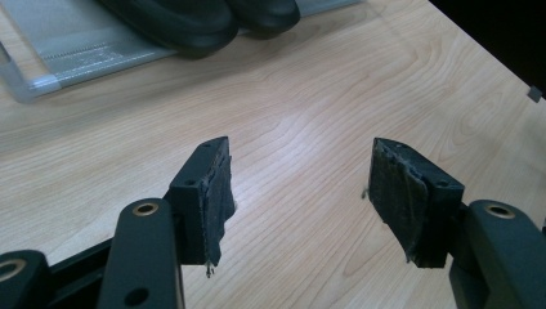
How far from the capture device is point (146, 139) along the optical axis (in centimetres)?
20.6

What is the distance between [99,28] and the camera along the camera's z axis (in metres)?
0.237

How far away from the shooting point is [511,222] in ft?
0.205

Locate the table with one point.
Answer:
(309, 116)

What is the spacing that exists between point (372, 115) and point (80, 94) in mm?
275

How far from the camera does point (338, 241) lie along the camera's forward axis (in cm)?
21.5

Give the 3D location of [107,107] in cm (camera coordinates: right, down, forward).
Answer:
(-12.4, -3.5, 21.0)

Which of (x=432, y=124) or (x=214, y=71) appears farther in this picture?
(x=432, y=124)

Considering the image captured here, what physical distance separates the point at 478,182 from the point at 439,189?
30.5cm

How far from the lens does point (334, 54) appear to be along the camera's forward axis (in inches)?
13.64

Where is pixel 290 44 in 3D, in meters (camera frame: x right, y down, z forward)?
(0.022, -0.129, 0.327)

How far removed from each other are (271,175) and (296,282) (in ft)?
0.265

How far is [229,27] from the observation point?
0.251 metres

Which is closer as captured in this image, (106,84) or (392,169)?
(392,169)

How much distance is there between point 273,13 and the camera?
0.281 metres

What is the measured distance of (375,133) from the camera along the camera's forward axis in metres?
0.295

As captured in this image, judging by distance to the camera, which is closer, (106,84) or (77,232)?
(77,232)

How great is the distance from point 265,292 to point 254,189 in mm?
72
